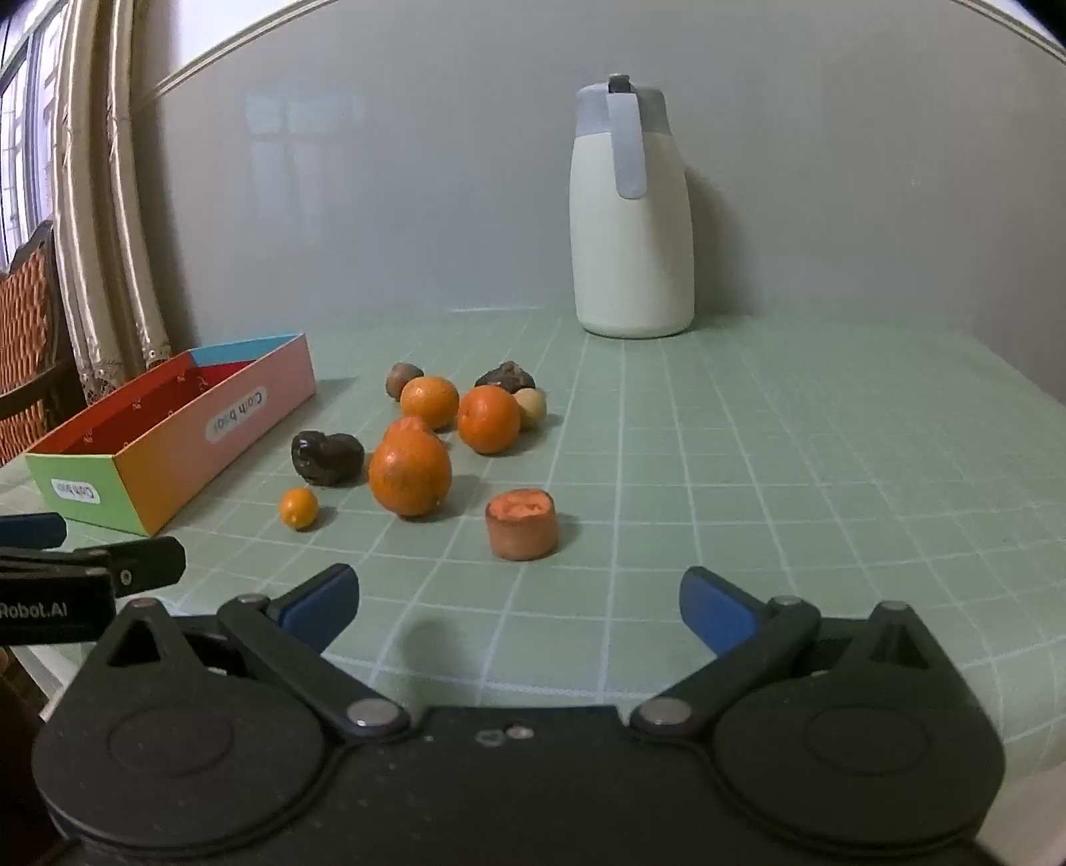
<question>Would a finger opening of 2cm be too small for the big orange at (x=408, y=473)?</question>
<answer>Yes.</answer>
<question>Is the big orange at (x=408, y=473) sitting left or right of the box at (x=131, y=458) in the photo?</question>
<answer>Right.</answer>
